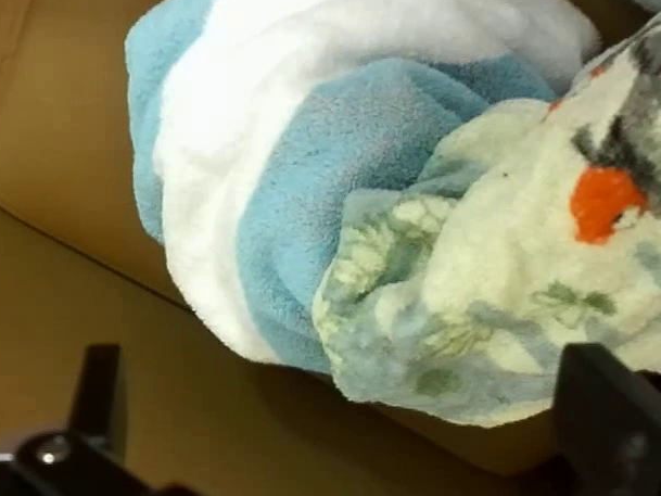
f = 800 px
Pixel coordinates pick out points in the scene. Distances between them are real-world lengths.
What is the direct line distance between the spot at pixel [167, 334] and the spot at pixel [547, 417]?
27.4cm
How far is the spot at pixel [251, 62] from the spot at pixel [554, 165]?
14.0cm
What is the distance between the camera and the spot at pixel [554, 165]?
27.1cm
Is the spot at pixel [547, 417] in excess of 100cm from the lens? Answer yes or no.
no
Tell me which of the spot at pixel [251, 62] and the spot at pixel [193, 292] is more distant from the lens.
the spot at pixel [193, 292]
